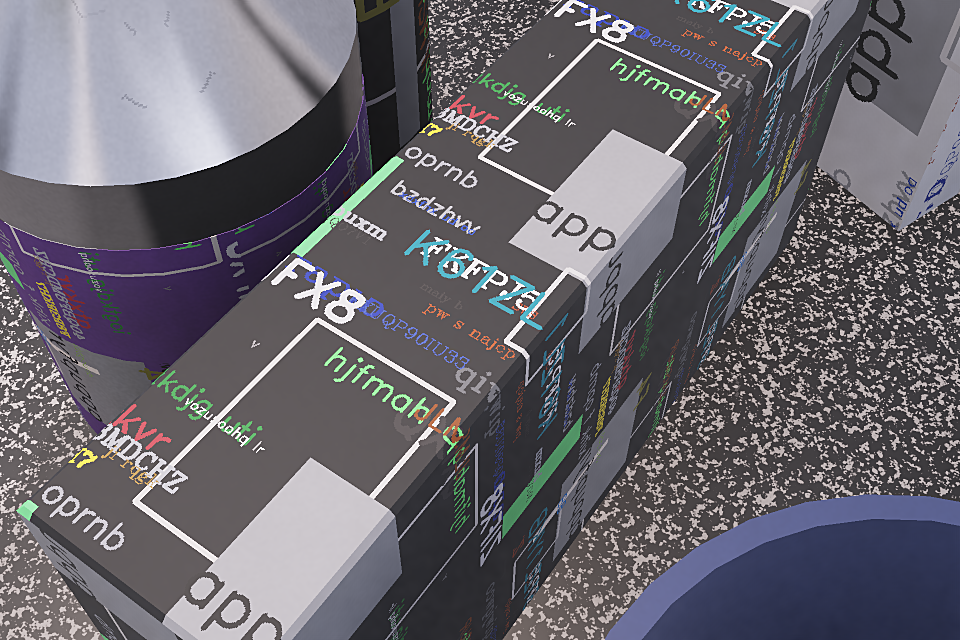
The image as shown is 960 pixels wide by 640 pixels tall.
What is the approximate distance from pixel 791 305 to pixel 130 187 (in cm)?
16.1

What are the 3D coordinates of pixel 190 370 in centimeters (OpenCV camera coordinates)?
(-3.6, 0.6, 14.1)

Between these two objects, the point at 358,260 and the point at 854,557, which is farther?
the point at 358,260

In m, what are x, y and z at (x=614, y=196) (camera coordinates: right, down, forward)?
(0.019, -0.017, 0.160)

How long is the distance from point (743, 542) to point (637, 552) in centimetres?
10.5

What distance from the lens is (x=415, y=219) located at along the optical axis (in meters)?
0.157

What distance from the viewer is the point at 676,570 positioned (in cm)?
12.0

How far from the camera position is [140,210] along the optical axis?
0.523 ft

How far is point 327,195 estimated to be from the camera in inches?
7.06

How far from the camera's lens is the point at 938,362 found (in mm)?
253

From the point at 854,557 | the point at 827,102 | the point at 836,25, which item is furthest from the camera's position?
the point at 827,102

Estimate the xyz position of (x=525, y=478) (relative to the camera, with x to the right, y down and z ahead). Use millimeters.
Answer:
(7, 24, 171)

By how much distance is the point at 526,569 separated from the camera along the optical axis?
0.661 feet

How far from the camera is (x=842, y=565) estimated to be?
0.425 feet

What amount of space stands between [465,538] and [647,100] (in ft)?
0.232

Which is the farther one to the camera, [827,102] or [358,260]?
[827,102]

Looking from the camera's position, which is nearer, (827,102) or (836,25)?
(836,25)

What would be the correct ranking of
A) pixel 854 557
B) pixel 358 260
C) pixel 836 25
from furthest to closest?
1. pixel 836 25
2. pixel 358 260
3. pixel 854 557

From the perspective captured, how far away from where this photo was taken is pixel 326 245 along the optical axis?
154 mm

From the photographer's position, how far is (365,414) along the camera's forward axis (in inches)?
5.42

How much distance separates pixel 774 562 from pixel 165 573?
0.221 ft

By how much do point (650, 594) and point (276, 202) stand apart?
0.277ft

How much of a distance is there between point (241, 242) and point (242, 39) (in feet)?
0.100
